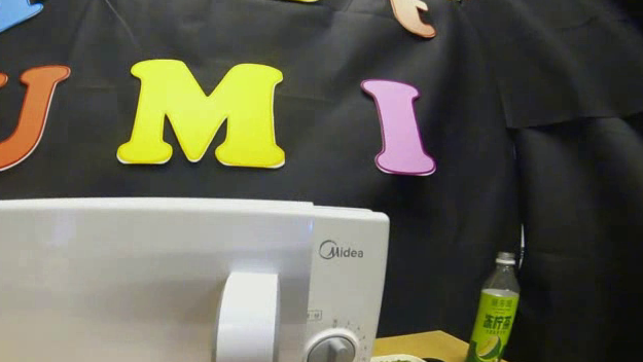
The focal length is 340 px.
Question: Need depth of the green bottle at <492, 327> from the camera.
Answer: Somewhere near 354 millimeters.

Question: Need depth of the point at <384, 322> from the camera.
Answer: Somewhere near 647 millimeters.

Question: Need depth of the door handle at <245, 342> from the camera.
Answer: Somewhere near 95 millimeters.

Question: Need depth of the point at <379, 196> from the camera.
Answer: Somewhere near 701 millimeters.

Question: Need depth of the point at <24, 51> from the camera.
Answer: Somewhere near 479 millimeters.

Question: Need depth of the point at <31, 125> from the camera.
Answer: Somewhere near 472 millimeters.

